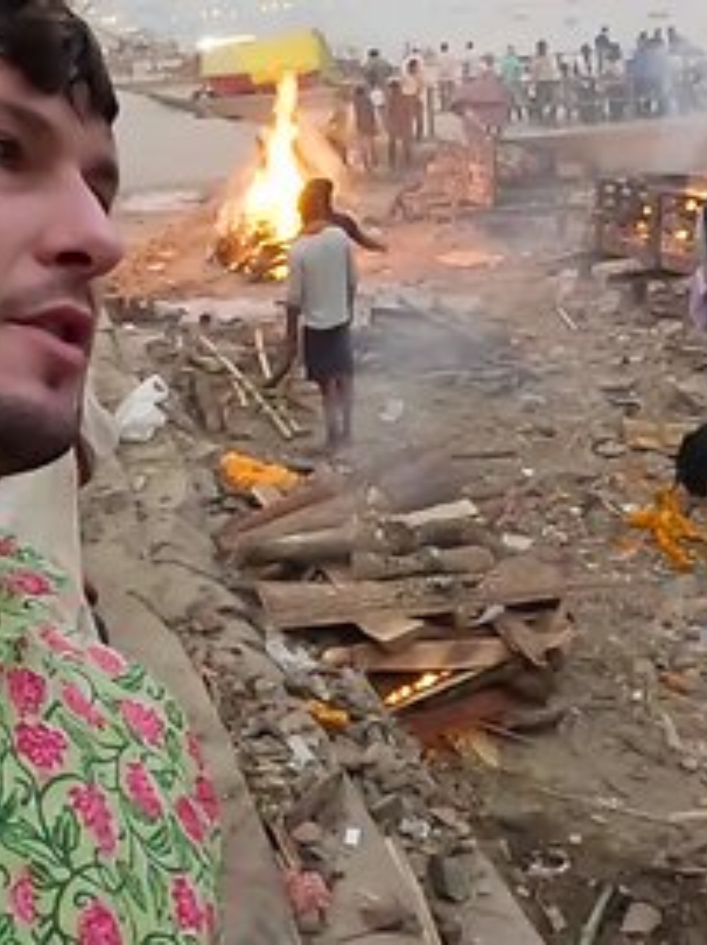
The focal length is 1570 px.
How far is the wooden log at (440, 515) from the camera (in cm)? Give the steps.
Endpoints: (391, 520), (477, 507)
Real size ≈ 41.4 cm
Apparent size = √((477 - 391)² + (520 - 507)²) = 87 px
Depth = focal length · real size / apparent size = 1570 · 41.4 / 87 = 747.1 cm
